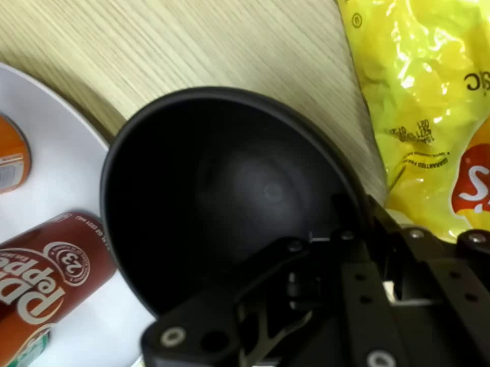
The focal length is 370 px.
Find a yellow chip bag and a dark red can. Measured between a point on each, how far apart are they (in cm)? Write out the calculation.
Yellow chip bag: pixel (483, 70), depth: about 13.9 cm
Dark red can: pixel (29, 279), depth: about 19.5 cm
Gap across the image: about 22.8 cm
Depth gap = 19.5 - 13.9 = 5.6 cm
Total distance = sqrt(gap across the image^2 + depth gap^2) = sqrt(22.8^2 + 5.6^2) = 23.5 cm
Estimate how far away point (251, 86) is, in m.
0.21
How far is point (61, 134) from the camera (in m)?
0.24
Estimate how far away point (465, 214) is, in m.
0.17
